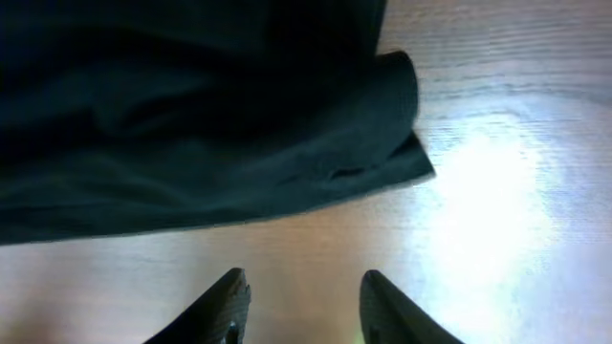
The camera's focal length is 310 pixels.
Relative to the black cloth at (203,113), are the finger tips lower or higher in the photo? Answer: lower
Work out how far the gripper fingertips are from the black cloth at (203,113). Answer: 11.3 centimetres
